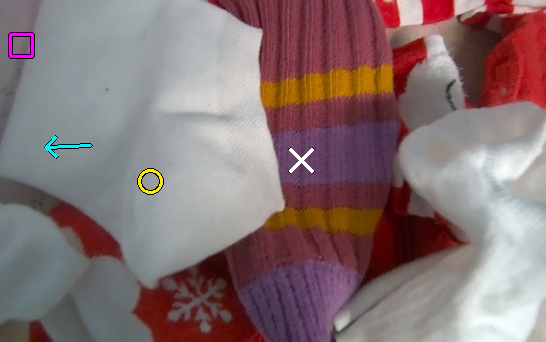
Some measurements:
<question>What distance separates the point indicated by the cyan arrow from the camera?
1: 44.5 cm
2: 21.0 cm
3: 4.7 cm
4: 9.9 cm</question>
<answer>4</answer>
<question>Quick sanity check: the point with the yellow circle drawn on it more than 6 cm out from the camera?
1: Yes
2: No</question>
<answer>1</answer>
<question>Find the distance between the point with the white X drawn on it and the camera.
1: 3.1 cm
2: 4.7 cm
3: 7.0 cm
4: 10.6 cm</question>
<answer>4</answer>
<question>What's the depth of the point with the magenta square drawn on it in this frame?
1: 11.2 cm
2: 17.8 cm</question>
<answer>1</answer>
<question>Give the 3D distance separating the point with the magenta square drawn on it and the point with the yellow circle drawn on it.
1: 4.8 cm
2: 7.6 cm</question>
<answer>2</answer>
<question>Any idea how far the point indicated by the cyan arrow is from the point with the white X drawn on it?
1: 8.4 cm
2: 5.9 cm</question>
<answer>1</answer>
